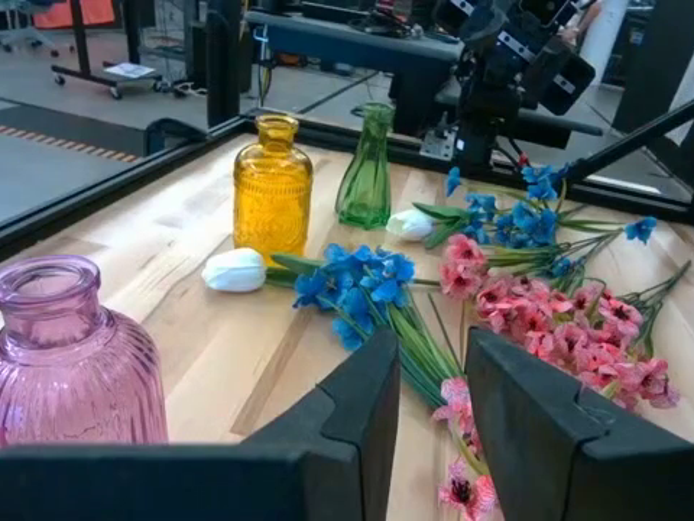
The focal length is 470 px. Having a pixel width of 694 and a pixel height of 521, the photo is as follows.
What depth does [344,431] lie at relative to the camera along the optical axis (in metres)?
0.061

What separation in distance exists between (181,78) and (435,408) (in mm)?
4939

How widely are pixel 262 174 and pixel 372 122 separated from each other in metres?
0.155

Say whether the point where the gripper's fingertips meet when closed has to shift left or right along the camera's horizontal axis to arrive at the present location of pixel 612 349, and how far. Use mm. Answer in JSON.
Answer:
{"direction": "right", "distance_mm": 159}

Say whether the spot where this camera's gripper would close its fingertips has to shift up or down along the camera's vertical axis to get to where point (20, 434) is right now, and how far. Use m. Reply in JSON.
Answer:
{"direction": "down", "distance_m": 0.036}

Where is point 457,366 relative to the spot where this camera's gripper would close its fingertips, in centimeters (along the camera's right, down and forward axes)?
(5.3, 5.1, 19.8)

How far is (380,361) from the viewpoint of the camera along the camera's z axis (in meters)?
0.085

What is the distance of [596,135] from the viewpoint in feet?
3.040

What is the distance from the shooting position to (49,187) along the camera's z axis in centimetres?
247.9

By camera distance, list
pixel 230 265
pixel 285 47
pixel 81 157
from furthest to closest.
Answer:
pixel 81 157 → pixel 285 47 → pixel 230 265

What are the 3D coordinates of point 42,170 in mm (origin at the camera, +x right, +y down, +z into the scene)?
(-1610, -481, 2652)

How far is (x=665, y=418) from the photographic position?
12.08 inches

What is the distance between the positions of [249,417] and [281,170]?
191 millimetres

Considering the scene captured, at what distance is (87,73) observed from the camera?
4.148 meters

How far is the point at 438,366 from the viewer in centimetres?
29.8

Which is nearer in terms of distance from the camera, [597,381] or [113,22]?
[597,381]

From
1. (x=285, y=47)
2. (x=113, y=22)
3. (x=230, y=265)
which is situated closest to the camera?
(x=230, y=265)

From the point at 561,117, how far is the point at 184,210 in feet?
2.638

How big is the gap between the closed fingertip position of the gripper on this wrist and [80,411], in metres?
0.128

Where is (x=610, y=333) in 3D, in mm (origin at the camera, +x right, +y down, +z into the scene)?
(186, 52, 312)

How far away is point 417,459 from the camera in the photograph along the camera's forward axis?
26.3 cm

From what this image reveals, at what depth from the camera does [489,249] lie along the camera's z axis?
504 mm

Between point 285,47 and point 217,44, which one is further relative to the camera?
point 217,44

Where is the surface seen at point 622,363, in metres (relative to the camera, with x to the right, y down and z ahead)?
(0.183, 0.069, 0.292)

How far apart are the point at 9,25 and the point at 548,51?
6.029m

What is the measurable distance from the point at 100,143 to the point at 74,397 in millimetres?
3356

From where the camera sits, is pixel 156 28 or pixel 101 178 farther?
pixel 156 28
